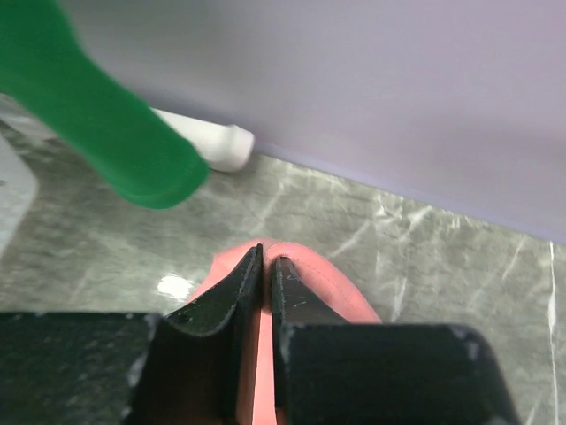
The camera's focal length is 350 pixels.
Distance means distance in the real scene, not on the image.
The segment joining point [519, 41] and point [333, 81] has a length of 8.1 centimetres.
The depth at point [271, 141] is 26.2 centimetres.
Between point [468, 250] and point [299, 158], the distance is 13.7 centimetres.
